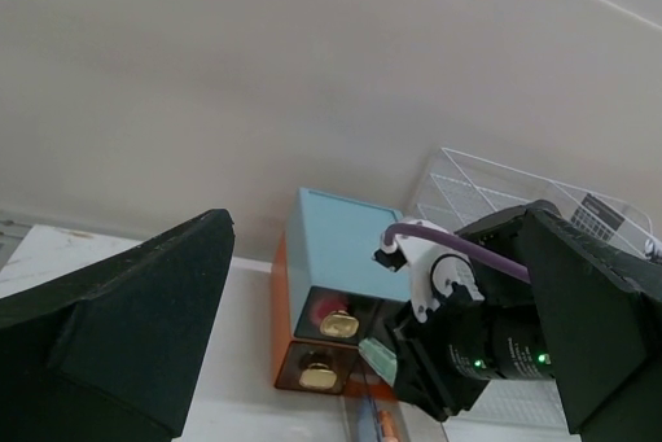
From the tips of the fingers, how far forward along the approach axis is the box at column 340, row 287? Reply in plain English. 15.5 centimeters.
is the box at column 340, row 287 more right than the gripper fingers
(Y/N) N.
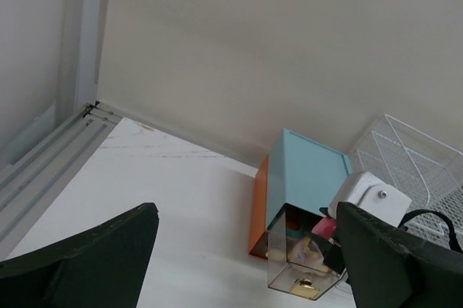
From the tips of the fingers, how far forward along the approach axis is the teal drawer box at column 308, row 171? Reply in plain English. 28.3 centimeters.
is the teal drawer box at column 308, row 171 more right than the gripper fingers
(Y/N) Y.
